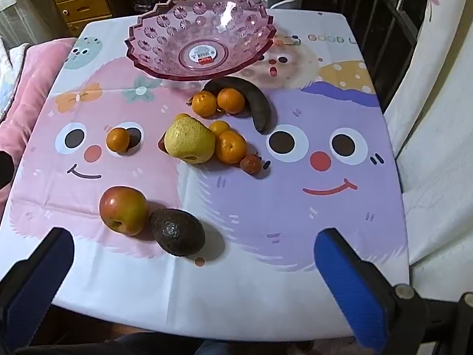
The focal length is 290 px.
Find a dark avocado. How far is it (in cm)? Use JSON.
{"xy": [179, 232], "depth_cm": 33.5}
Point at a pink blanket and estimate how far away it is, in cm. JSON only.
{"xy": [44, 60], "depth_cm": 86.5}
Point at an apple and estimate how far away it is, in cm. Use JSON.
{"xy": [122, 205], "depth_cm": 35.1}
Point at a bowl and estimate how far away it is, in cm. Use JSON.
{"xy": [207, 36], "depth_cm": 57.8}
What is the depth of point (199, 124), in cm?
38.4
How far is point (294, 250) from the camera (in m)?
0.344
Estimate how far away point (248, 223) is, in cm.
37.3
